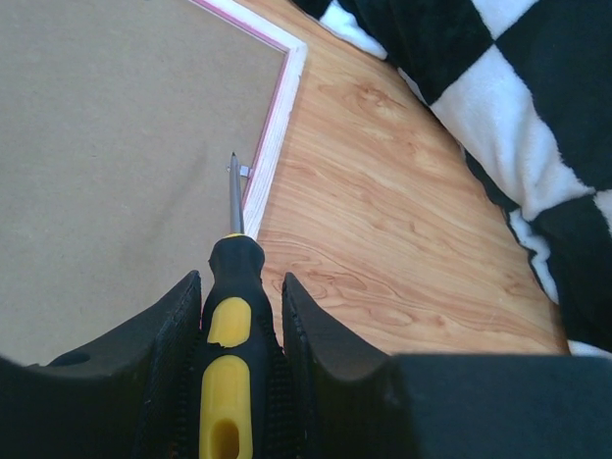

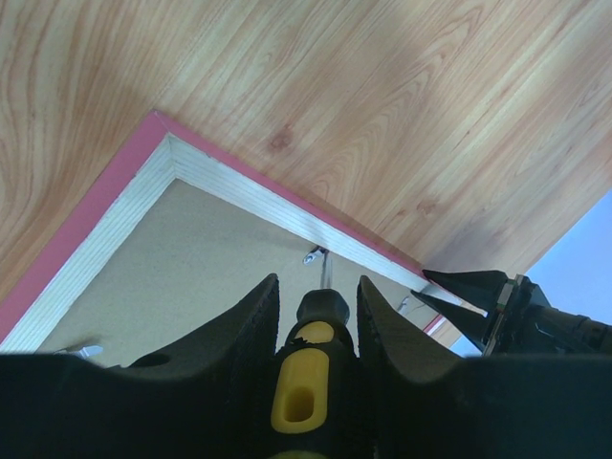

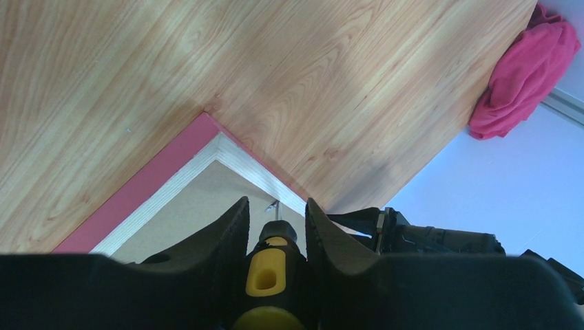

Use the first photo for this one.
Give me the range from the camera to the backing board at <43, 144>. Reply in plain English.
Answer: The range from the camera to the backing board at <43, 144> is 23.2 cm.
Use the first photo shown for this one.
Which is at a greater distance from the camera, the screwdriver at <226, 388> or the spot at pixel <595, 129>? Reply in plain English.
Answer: Of the two, the screwdriver at <226, 388> and the spot at pixel <595, 129>, the farther is the spot at pixel <595, 129>.
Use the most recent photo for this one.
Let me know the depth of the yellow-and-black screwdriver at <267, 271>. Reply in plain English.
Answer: The yellow-and-black screwdriver at <267, 271> lies at roughly 9.1 cm from the camera.
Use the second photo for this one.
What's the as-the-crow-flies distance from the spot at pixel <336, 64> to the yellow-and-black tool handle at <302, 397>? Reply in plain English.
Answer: Straight-line distance, the spot at pixel <336, 64> to the yellow-and-black tool handle at <302, 397>: 15.7 cm.
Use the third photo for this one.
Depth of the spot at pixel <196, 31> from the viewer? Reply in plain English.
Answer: In camera coordinates, the spot at pixel <196, 31> has a depth of 13.4 cm.
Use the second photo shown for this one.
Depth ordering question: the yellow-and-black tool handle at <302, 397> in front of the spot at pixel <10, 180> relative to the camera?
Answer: yep
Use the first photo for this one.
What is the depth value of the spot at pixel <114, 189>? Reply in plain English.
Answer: The spot at pixel <114, 189> lies at roughly 24.7 cm from the camera.
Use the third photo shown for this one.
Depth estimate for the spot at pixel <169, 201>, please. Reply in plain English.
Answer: From the lens, the spot at pixel <169, 201> is about 18.6 cm away.
